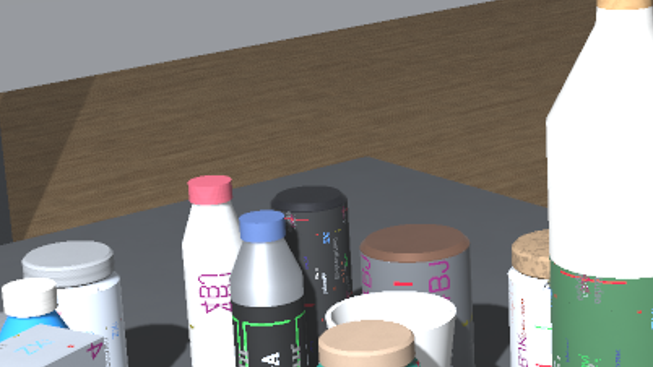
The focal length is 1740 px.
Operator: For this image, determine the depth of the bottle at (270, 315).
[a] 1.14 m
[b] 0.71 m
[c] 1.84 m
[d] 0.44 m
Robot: a
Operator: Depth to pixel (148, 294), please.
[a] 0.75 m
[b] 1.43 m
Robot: b
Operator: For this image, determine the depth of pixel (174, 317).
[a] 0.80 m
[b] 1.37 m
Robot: b
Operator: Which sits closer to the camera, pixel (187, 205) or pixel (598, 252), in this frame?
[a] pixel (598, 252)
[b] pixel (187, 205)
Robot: a
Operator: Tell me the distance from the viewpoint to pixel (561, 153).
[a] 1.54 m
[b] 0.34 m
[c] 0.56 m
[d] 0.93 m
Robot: d
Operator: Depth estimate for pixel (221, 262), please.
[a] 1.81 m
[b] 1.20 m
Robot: b
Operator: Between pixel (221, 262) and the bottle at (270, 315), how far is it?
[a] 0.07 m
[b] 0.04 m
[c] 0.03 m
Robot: a
